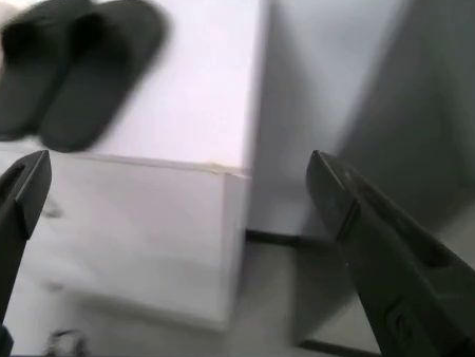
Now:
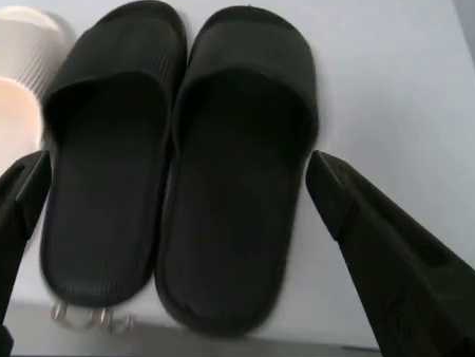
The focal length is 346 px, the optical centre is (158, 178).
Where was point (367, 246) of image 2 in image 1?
on the gripper
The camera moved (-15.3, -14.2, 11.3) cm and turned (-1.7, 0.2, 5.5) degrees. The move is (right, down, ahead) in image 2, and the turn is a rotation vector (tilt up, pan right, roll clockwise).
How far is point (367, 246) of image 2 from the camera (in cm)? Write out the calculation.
In image 1: it moves with the camera, so can't triangulate
Depth ≈ 9.3 cm
